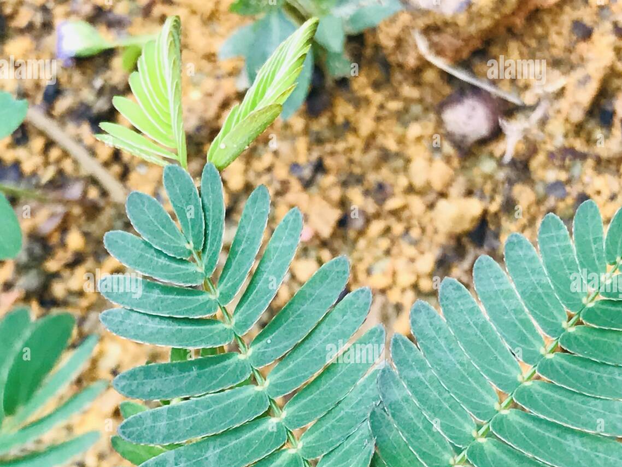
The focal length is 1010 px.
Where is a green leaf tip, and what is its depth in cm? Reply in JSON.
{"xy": [264, 97], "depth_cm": 8.6}
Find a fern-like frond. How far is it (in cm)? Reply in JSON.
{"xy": [241, 403], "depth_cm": 8.1}
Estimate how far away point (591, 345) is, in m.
0.079
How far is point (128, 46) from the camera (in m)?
0.128
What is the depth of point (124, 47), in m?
0.129
